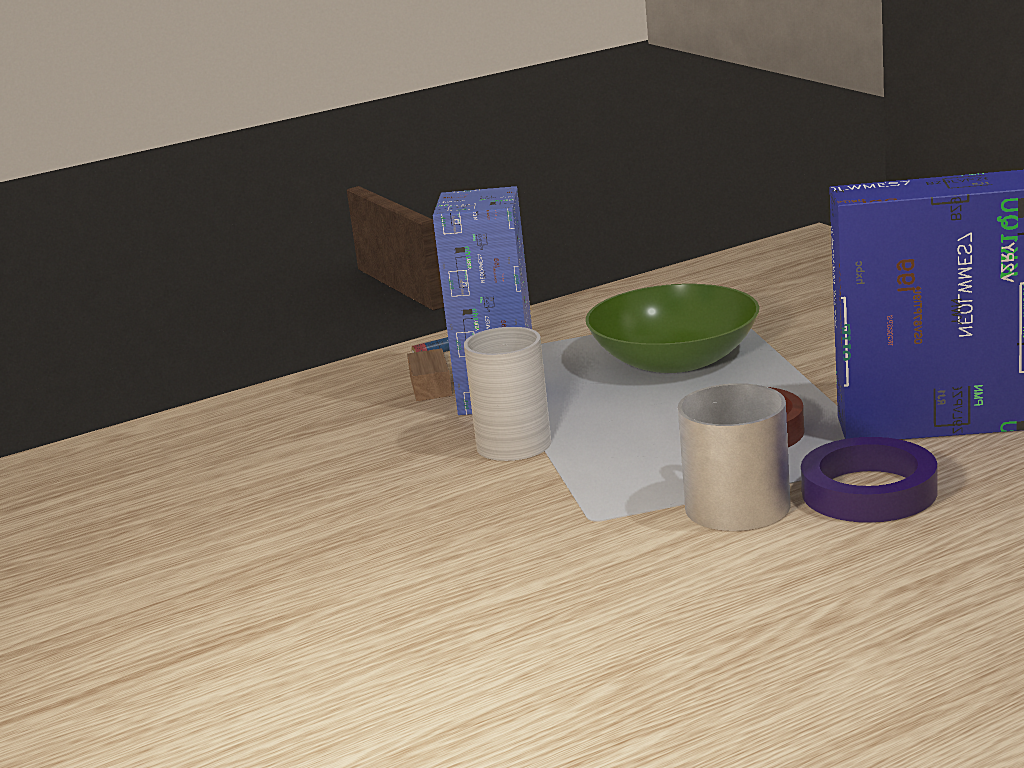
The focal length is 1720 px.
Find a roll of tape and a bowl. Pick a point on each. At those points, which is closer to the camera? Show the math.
Roll of tape: at (875, 497), depth: about 130.4 cm
Bowl: at (673, 324), depth: about 171.6 cm
Compare the depths: 130.4 < 171.6
Answer: roll of tape
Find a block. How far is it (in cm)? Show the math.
Location: (429, 374)
Edge pixels: (410, 377), (448, 371)
Span in the image = sqrt((448 - 410)^2 + (377 - 371)^2) = 38 px
Actual span: about 3.7 cm
Distance from the camera = focal length * actual span / span in the image = 1720 * 3.7 / 38 = 167.5 cm
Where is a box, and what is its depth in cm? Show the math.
Location: (479, 270)
Edge pixels: (444, 304), (528, 295)
Span in the image = sqrt((528 - 444)^2 + (304 - 295)^2) = 84 px
Actual span: about 7.8 cm
Distance from the camera = focal length * actual span / span in the image = 1720 * 7.8 / 84 = 159.7 cm
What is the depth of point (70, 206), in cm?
532.1
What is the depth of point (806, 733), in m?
1.067
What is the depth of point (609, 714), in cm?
110.9
